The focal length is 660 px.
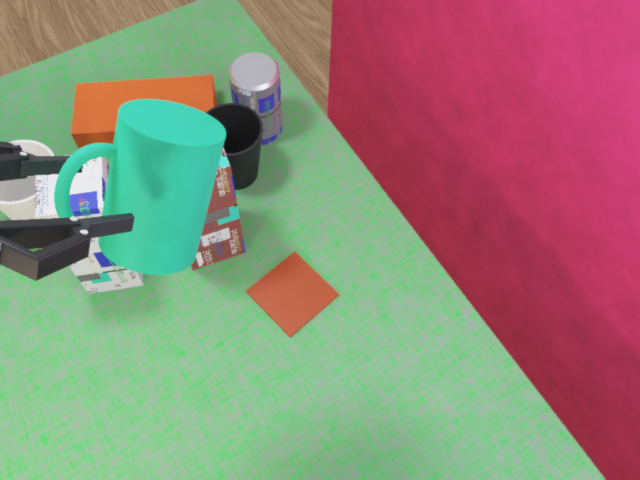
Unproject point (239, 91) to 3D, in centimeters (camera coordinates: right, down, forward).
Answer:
(-10.3, -19.0, 84.4)

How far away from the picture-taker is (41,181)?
2.231 ft

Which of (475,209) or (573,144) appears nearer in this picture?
(573,144)

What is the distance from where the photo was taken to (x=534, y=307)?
3.700 ft

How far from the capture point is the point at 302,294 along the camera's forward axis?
82.6cm

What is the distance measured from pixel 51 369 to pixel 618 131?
721 mm

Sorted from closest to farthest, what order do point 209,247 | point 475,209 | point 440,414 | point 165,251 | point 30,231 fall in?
point 30,231 < point 165,251 < point 440,414 < point 209,247 < point 475,209

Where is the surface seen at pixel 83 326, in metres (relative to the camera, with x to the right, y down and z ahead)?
(-0.288, 0.105, 0.805)

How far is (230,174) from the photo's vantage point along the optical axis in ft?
2.29

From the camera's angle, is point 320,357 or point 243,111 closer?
point 320,357

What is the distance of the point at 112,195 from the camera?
18.38 inches

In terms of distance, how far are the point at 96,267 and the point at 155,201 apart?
1.160ft

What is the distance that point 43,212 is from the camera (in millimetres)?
662

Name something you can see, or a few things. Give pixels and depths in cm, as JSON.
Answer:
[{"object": "cup", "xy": [239, 139], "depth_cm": 90.1}, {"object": "tile", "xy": [292, 294], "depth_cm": 82.5}]

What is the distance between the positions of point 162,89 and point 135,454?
48.9 cm

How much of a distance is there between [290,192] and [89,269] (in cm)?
28.2

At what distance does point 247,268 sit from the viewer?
2.778ft

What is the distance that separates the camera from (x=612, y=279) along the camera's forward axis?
908mm
